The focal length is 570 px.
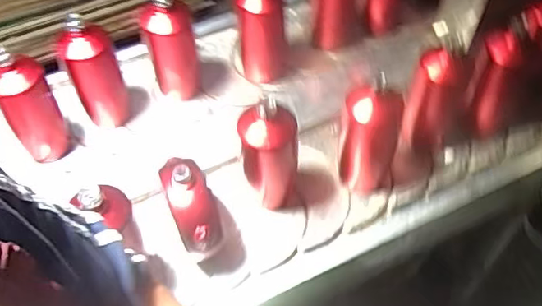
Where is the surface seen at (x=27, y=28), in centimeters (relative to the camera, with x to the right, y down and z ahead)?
(-69.7, -35.6, 163.6)

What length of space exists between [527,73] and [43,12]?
1302mm

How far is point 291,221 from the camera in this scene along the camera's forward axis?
0.838 meters

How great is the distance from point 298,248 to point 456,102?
377 millimetres

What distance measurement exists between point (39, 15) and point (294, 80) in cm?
100.1

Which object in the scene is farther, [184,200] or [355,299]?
[355,299]

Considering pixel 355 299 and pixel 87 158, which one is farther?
pixel 355 299

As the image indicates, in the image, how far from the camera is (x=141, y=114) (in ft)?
3.103

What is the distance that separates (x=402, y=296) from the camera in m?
1.377

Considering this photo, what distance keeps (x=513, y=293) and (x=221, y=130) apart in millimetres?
946

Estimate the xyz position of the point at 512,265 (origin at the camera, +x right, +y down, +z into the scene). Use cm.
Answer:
(60.6, 28.1, 143.1)

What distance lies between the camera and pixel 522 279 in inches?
56.14

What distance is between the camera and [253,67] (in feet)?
3.201

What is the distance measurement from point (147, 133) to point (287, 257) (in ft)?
1.031

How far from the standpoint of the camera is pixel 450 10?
0.982 metres

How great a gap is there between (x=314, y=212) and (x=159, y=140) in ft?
0.924

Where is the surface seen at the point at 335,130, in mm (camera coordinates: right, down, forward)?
(104, -36, 919)

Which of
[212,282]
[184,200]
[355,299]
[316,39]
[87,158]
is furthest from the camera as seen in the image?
[355,299]

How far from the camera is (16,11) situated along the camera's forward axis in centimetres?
160.5

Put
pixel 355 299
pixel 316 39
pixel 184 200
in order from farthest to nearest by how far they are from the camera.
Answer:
pixel 355 299, pixel 316 39, pixel 184 200

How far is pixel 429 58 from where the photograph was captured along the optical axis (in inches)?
31.04

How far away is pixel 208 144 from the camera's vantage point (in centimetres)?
91.7

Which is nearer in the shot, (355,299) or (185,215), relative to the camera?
(185,215)
